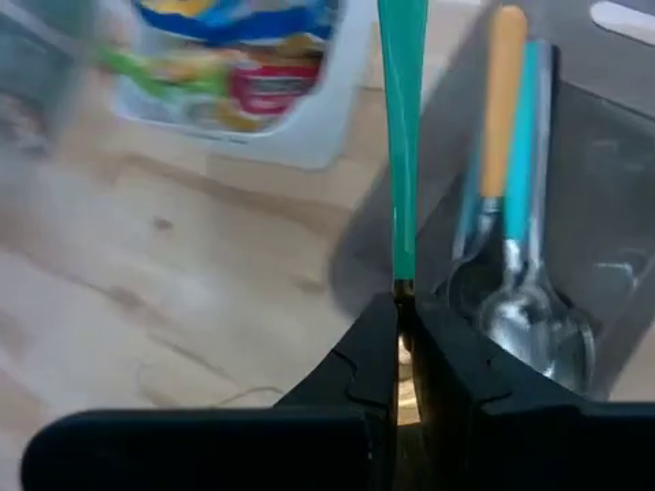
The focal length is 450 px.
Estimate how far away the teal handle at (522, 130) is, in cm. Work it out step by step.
Real size ≈ 10.6 cm
Endpoints: (515, 239), (529, 44)
Size in pixels = sqrt((529 - 515)^2 + (239 - 44)^2) = 196 px
Depth = focal length * real size / size in pixels = 450 * 10.6 / 196 = 24.3 cm
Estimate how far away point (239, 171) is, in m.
0.35
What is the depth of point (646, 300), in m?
0.24
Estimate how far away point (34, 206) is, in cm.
41.4
